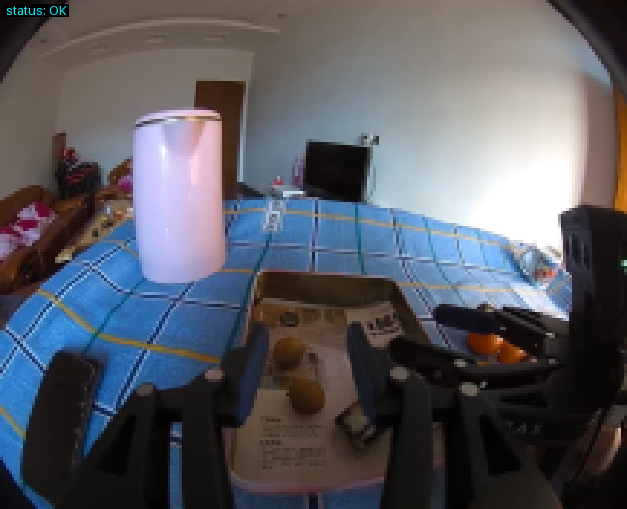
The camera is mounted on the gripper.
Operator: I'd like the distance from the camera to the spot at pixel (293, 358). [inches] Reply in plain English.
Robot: From the viewpoint of this photo, the spot at pixel (293, 358) is 7.4 inches away.
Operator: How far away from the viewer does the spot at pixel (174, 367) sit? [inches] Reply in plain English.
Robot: The spot at pixel (174, 367) appears at a camera distance of 6.6 inches.
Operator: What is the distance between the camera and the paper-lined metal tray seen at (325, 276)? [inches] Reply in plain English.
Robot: Measured from the camera, the paper-lined metal tray seen at (325, 276) is 9.9 inches away.
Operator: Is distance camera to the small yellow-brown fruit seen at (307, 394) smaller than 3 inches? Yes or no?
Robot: No
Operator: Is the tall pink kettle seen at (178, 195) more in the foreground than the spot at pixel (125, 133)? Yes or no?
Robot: Yes
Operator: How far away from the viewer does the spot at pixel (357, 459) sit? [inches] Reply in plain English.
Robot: By my estimate, the spot at pixel (357, 459) is 4.8 inches from the camera.
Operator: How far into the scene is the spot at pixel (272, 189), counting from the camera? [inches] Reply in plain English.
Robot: The camera depth at the spot at pixel (272, 189) is 88.9 inches.
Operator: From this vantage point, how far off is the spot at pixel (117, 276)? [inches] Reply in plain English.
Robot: The camera sees the spot at pixel (117, 276) at a depth of 9.9 inches.
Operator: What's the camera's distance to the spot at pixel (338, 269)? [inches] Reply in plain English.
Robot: By my estimate, the spot at pixel (338, 269) is 13.8 inches from the camera.
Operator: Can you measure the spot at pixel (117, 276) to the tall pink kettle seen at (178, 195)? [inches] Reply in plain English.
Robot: The vector from the spot at pixel (117, 276) to the tall pink kettle seen at (178, 195) has a length of 5.8 inches.
